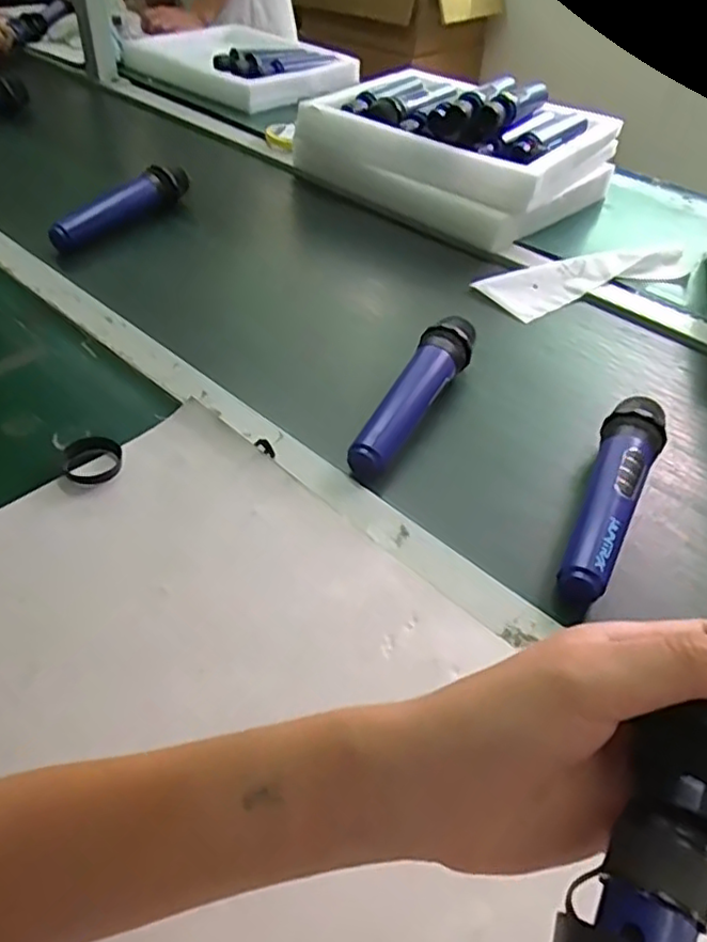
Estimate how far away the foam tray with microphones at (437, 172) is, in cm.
92.1
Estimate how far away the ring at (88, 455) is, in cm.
51.1
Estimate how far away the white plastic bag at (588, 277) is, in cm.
77.3
